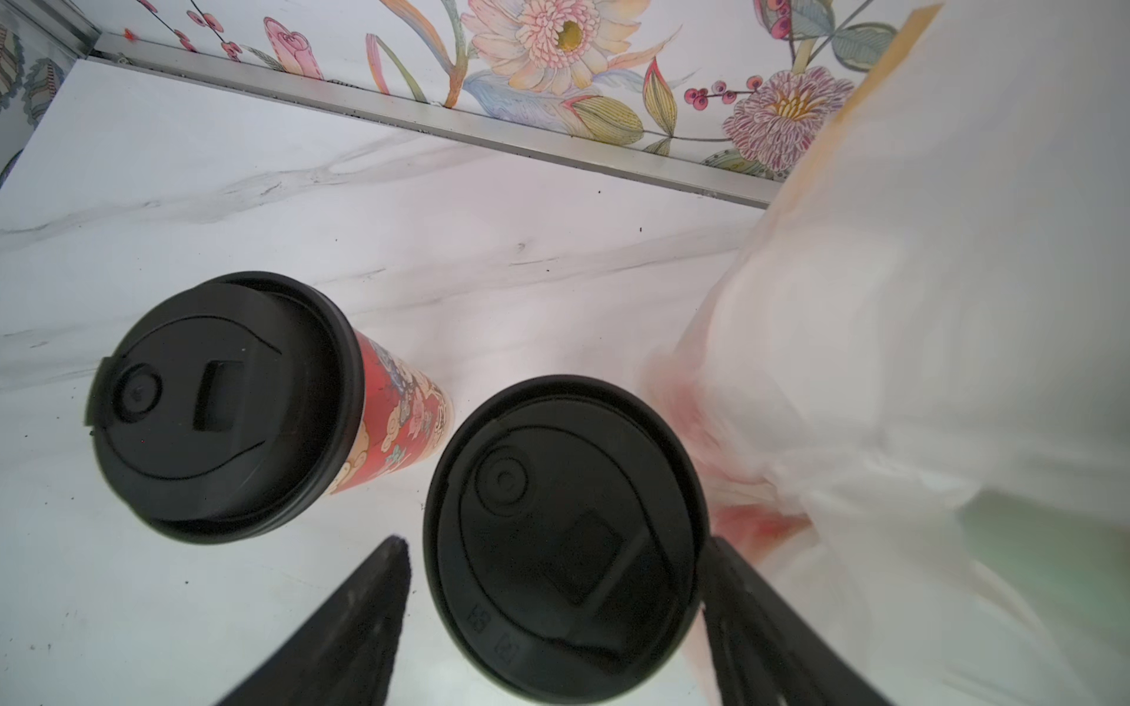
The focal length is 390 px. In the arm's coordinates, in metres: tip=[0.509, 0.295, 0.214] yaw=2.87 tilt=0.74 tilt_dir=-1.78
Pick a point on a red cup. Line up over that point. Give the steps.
Red cup: at (562, 537)
Where the gripper would land: (557, 550)
Gap right in the picture ≈ 0.001 m
Gap up in the picture ≈ 0.003 m
Picture right, in the arm's axes = (cos(yaw), sin(yaw)) = (cos(2.87), sin(2.87)) = (-0.963, 0.268)
Picture up, in the arm's axes = (-sin(yaw), cos(yaw)) = (-0.268, -0.963)
Move = gap right × picture right + gap up × picture up = 0.001 × (-0.963, 0.268) + 0.003 × (-0.268, -0.963) = (-0.002, -0.003) m
Goal = tip + move = (0.509, 0.295) + (-0.002, -0.003) = (0.507, 0.292) m
Distance to move = √((-0.002)² + (-0.003)²) = 0.004 m
Lined up before moving (within 0.02 m)? 0.004 < 0.02, so yes
